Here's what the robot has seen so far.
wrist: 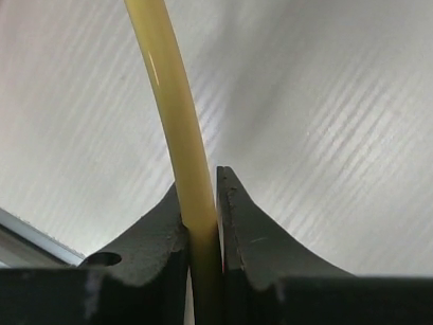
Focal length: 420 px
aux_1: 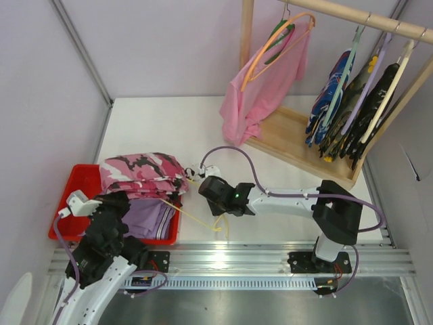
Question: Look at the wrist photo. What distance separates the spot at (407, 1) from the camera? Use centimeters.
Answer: I'd say 17.7 centimetres.

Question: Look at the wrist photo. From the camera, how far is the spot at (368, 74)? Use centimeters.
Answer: The camera is 18.7 centimetres from the spot at (368, 74).

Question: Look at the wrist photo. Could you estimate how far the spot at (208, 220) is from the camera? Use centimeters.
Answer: Approximately 9.9 centimetres.

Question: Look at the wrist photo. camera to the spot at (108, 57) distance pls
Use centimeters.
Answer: Estimated at 19.5 centimetres.

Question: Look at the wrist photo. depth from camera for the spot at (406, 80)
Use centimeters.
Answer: Its depth is about 18.6 centimetres.

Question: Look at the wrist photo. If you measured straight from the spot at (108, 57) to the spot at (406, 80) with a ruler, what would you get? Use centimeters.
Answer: Estimated: 13.6 centimetres.

